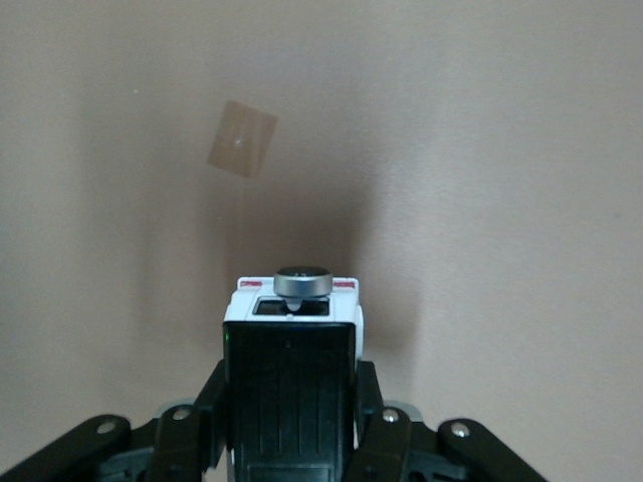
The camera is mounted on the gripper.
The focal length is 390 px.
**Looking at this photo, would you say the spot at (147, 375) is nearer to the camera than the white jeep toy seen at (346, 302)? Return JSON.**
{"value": false}

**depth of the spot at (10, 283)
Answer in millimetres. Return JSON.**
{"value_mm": 179}

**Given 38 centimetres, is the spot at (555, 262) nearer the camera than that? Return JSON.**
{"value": true}

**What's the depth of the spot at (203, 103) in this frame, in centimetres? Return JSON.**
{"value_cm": 17.1}

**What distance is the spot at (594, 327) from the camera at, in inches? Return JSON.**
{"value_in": 7.1}

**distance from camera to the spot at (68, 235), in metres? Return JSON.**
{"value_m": 0.177}

